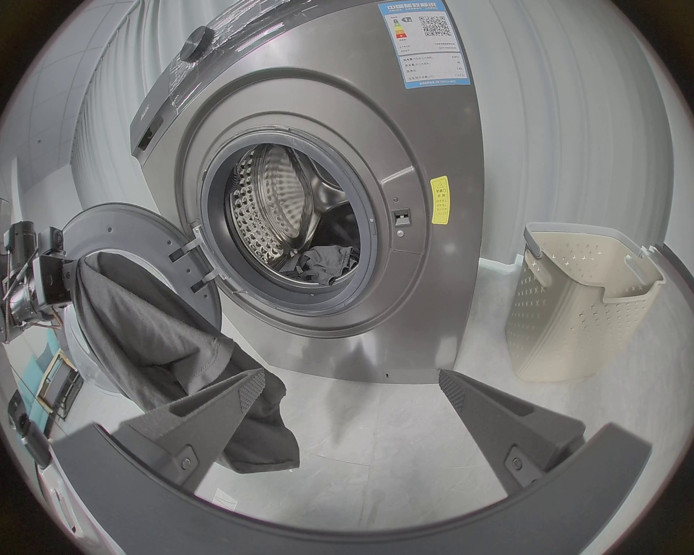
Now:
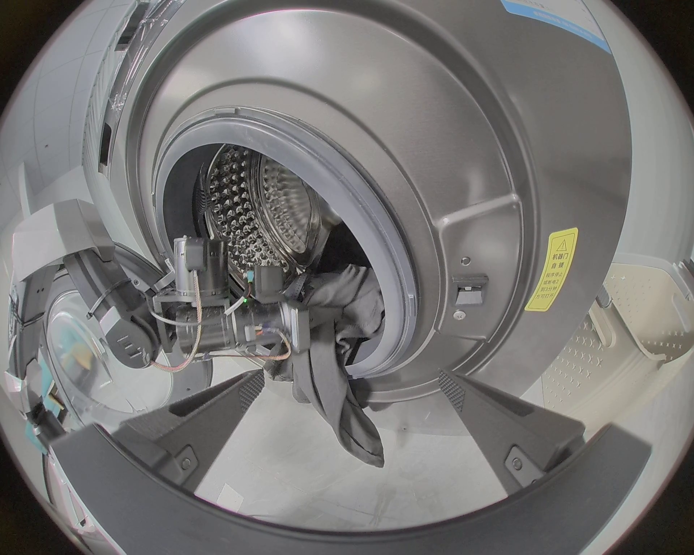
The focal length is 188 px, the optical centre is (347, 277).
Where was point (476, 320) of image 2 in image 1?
[412, 239]
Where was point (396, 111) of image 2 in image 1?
[361, 135]
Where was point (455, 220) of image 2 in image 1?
[388, 180]
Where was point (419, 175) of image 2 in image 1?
[370, 161]
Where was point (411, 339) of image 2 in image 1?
[376, 253]
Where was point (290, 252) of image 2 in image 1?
[284, 238]
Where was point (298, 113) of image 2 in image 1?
[319, 133]
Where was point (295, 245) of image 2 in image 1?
[289, 232]
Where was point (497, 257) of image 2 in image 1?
[411, 196]
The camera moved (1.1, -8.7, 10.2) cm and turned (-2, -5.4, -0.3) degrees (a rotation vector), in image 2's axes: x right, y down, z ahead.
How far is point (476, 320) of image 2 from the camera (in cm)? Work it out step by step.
In image 1: (412, 239)
Lens distortion: too large to triangulate
Estimated depth: about 11.2 cm
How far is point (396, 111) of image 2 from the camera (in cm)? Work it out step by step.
In image 1: (361, 135)
Lens distortion: too large to triangulate
Estimated depth: about 6.2 cm
